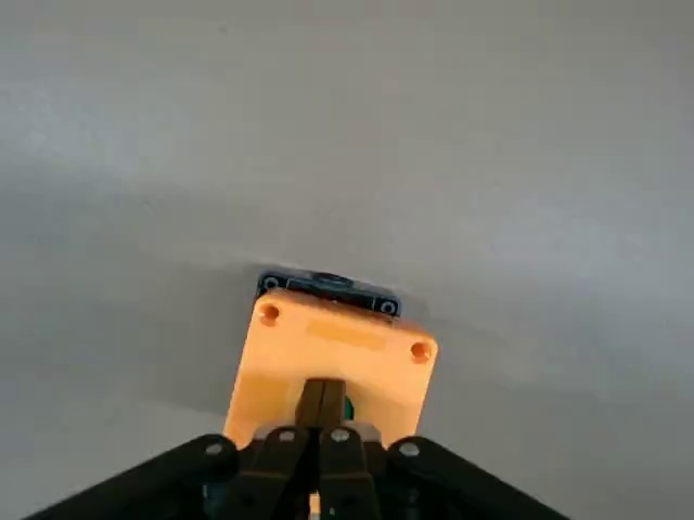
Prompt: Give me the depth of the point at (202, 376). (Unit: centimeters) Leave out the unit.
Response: 23.0

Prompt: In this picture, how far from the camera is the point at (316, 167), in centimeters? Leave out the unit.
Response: 22.4

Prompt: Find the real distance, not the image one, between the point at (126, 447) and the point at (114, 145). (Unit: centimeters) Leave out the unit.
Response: 16.5

